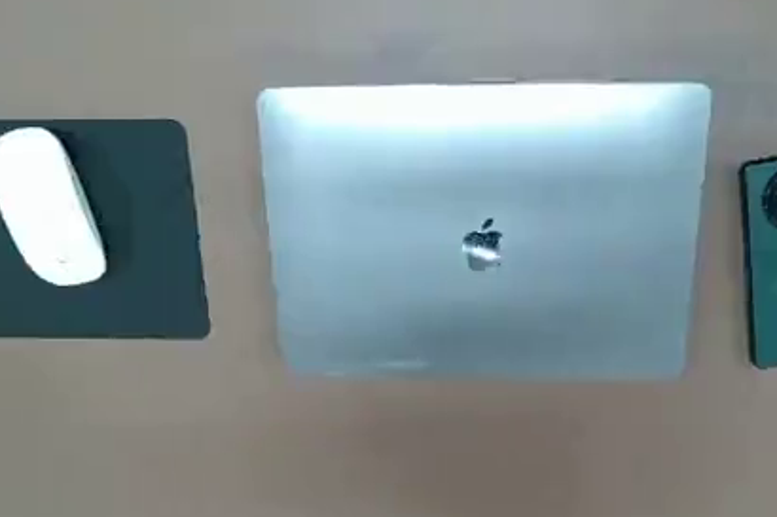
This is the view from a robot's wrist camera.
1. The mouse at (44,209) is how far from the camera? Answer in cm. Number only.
50.9
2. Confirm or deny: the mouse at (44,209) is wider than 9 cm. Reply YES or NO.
NO.
